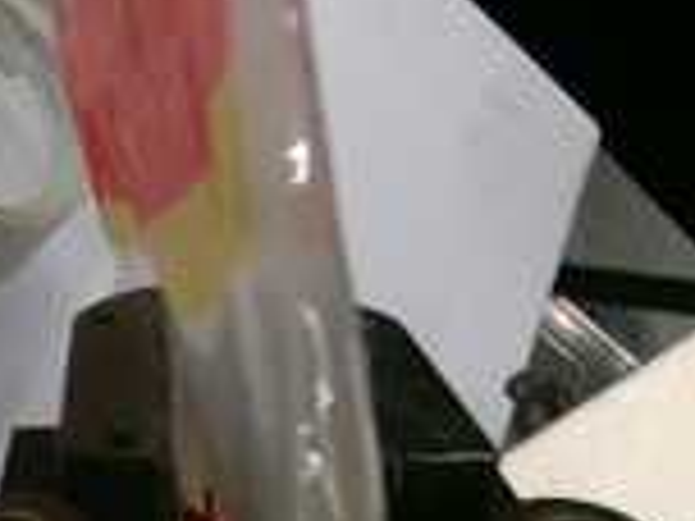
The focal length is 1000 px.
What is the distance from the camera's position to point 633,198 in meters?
1.82

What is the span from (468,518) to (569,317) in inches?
62.73

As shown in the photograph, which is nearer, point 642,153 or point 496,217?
point 496,217

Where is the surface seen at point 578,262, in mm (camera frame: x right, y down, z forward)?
(345, 9, 1655)

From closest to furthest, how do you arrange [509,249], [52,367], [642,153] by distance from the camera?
[52,367] < [509,249] < [642,153]

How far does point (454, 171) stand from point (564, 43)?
102.5 centimetres

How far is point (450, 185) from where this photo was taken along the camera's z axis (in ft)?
1.46

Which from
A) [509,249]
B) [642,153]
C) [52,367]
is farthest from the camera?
[642,153]

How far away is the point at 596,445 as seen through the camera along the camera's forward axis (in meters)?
0.12

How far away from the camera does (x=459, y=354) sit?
409mm

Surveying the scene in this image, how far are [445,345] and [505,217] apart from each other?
80 millimetres

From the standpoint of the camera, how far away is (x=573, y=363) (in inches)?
64.24

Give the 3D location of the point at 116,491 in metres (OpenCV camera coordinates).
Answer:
(-0.018, 0.019, 0.077)

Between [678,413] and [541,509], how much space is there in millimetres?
51

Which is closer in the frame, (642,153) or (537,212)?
(537,212)

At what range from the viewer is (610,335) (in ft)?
5.47

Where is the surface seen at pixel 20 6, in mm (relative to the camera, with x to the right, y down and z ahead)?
(-76, -60, 229)

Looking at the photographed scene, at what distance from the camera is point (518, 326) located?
1.437 ft

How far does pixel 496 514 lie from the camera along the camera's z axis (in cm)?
8.1

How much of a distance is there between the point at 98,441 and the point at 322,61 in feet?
1.17

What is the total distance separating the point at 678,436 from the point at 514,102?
0.39 metres

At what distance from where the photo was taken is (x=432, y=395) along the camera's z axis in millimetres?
90

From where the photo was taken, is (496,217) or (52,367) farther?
(496,217)
